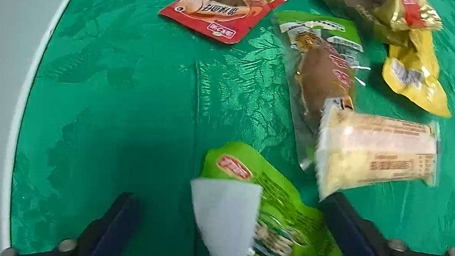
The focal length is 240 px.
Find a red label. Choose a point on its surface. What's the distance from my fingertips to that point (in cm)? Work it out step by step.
Where the fingertips would meet: pixel (230, 189), depth ~ 13.1 cm
Red label: pixel (230, 165), depth ~ 11.1 cm
Ahead = object depth - fingertip depth = 11.1 - 13.1 = -2.0 cm
Right of the fingertips ~ 0.0 cm
Down from the fingertips ~ -1.7 cm
Total distance = sqrt(ahead**2 + right**2 + down**2) = sqrt((-2.0)**2 + 0.0**2 + (-1.7)**2) = 2.6 cm
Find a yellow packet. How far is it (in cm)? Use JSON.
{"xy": [411, 71], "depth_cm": 13.4}
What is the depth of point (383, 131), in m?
0.099
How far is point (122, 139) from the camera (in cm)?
12.5
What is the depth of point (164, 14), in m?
0.166
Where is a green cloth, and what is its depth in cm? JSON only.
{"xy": [132, 97], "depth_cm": 13.7}
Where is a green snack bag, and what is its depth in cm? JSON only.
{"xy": [293, 254], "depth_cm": 9.5}
